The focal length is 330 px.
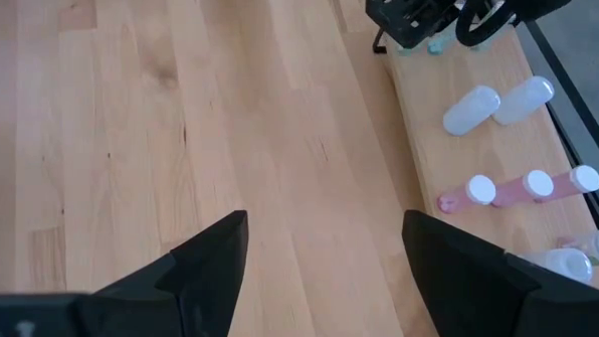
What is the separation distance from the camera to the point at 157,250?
352mm

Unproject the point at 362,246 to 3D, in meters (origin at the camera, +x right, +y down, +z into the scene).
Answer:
(0.073, 0.091, 0.380)

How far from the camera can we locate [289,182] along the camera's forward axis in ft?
1.299

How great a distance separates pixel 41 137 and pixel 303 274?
1.120 ft

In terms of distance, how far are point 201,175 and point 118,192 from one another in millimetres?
93

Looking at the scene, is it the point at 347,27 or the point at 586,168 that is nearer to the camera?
the point at 586,168

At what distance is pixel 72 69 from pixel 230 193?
0.260 metres

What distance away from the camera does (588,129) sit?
159.3cm

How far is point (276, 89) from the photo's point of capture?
1.438ft

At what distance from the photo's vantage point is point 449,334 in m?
0.082

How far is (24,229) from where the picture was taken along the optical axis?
0.343 metres

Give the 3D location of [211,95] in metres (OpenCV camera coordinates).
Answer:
(-0.114, -0.095, 0.424)

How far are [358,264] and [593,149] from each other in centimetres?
180.2

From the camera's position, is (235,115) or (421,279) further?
(235,115)

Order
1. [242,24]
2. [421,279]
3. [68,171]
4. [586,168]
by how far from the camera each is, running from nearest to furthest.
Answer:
[421,279] < [586,168] < [68,171] < [242,24]

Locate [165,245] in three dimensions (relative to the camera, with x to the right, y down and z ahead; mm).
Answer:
(-146, 84, 355)

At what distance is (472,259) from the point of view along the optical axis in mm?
72

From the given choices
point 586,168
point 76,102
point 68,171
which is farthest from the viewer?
point 76,102

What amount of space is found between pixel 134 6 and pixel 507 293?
0.539 metres

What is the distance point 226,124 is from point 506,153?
343 mm

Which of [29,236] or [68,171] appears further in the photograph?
[68,171]

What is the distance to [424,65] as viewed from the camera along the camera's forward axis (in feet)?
1.386

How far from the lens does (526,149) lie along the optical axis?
1.301 feet
